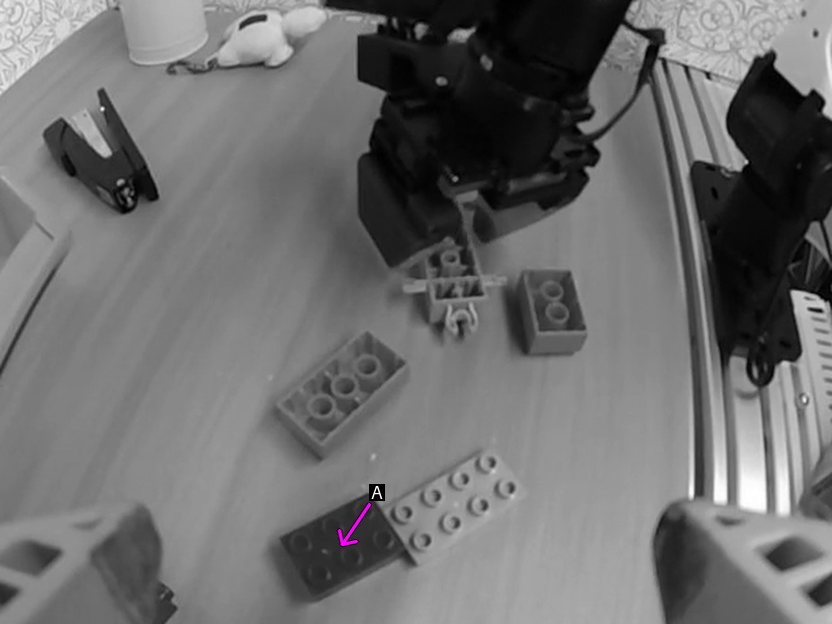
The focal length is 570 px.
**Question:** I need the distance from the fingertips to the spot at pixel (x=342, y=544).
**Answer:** approximately 158 mm

